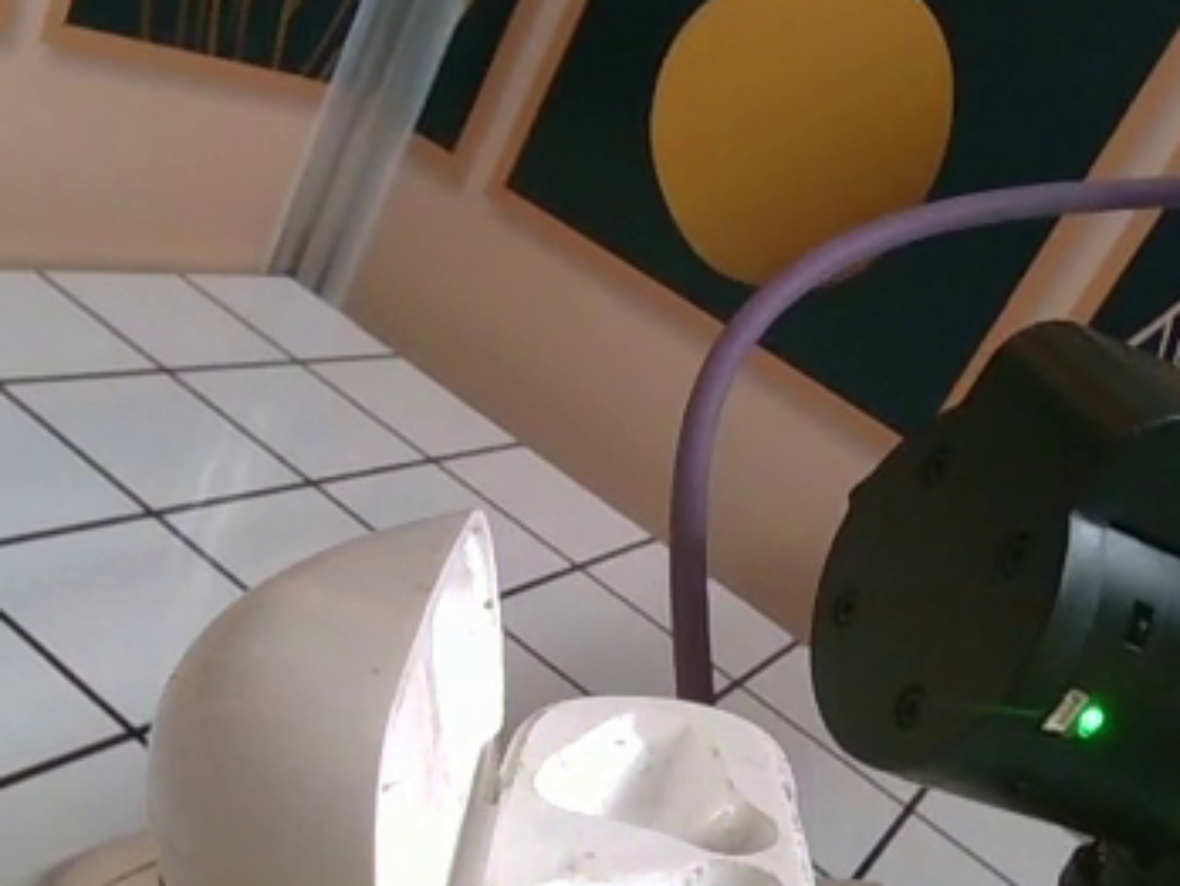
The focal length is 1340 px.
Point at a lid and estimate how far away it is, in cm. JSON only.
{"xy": [326, 725], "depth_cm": 6.8}
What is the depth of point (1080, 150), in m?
0.689
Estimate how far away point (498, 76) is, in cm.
82.9
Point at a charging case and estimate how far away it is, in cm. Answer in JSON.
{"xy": [590, 877], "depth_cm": 7.7}
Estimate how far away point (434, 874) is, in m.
0.075
